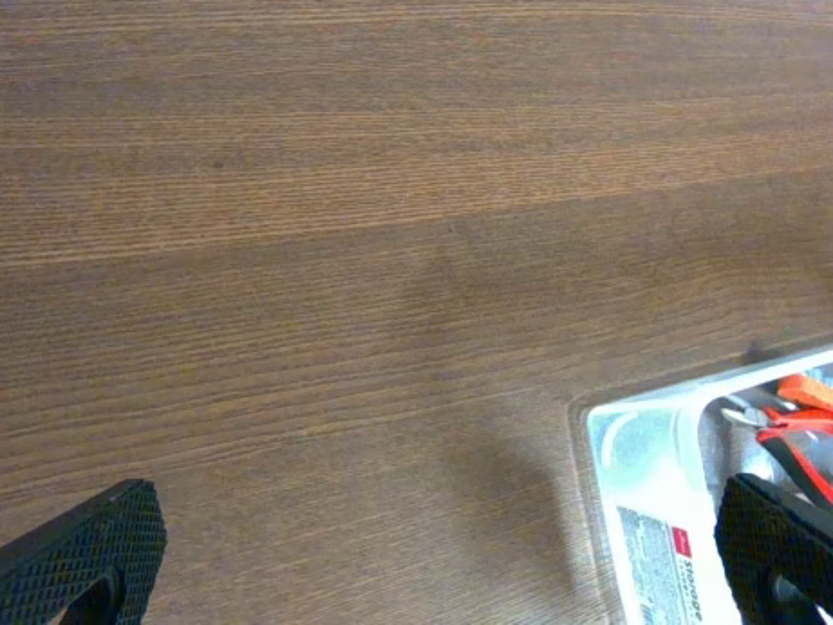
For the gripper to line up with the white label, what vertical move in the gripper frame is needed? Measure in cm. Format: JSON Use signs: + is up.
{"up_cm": -15.5}
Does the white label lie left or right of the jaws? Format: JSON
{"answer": "right"}
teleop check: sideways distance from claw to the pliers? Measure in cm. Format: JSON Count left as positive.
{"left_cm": -23.1}
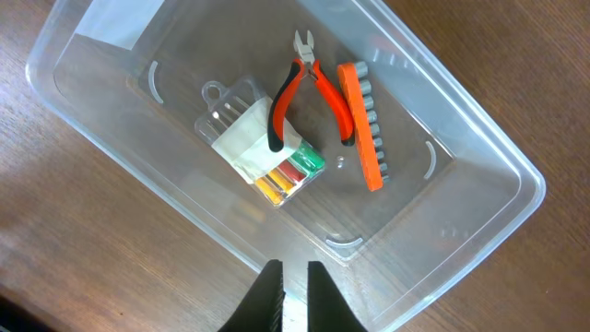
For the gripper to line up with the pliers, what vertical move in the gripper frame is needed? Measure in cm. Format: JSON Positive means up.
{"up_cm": 4.1}
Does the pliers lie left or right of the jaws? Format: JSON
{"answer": "right"}
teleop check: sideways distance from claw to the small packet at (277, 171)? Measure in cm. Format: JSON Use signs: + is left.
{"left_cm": 1.4}
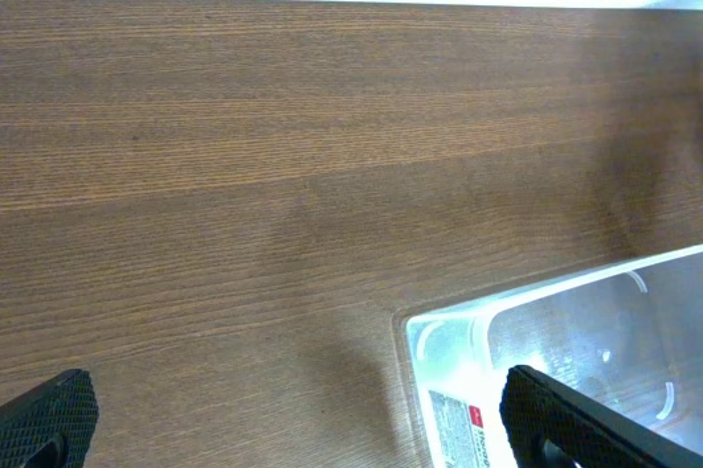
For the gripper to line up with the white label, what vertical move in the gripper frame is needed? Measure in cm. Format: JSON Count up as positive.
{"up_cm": -16.0}
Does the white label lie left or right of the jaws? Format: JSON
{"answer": "right"}
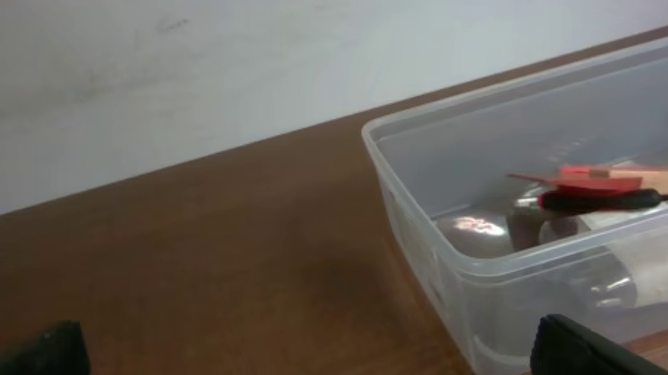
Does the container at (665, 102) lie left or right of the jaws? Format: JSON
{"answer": "right"}
